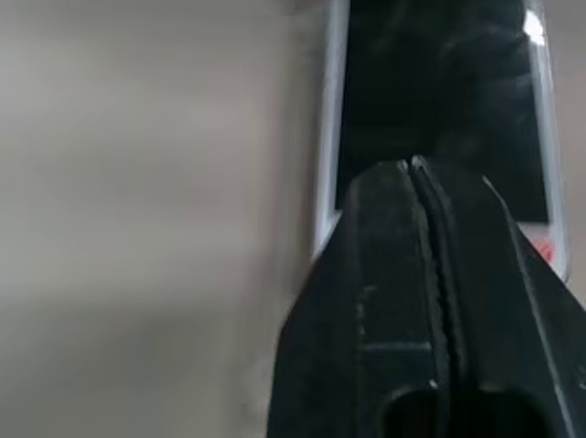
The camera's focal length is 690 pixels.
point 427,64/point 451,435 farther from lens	Point 427,64
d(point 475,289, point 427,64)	11 cm
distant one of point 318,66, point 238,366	Point 318,66
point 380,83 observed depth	16 cm
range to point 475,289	6 cm
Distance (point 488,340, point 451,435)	1 cm
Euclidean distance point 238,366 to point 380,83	7 cm
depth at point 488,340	6 cm
